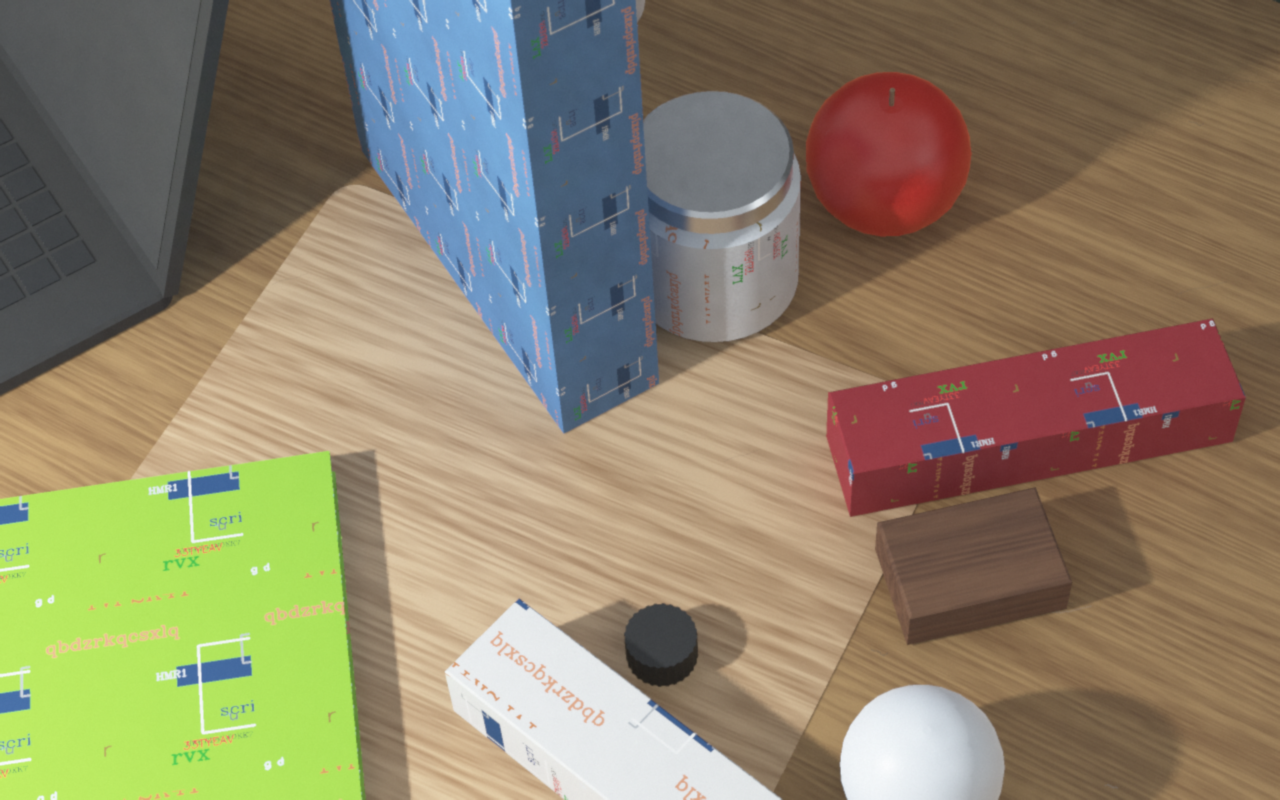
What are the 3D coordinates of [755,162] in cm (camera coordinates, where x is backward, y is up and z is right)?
(-109.4, 10.7, 5.2)

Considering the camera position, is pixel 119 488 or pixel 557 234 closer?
pixel 557 234

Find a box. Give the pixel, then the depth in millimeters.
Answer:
[1033, 417], 1083 millimeters

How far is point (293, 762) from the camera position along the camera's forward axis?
1025 millimetres

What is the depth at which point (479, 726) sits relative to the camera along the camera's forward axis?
41.13 inches

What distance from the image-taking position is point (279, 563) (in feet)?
3.54

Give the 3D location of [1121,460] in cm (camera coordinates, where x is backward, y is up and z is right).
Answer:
(-110.9, -2.8, 22.0)

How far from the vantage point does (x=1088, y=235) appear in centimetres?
118.7

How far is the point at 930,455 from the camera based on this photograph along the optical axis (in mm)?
1074

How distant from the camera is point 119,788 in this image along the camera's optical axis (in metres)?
1.02

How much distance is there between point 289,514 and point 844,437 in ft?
0.82

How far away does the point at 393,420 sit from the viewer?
114.2 centimetres

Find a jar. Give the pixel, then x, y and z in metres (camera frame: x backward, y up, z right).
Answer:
(721, 215), at (-1.079, 0.082, 0.036)

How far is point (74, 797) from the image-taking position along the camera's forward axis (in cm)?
102.0

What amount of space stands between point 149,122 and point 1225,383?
50.9cm

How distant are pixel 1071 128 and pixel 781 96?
0.15 m

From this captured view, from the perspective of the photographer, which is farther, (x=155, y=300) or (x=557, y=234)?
(x=155, y=300)

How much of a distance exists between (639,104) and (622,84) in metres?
0.02
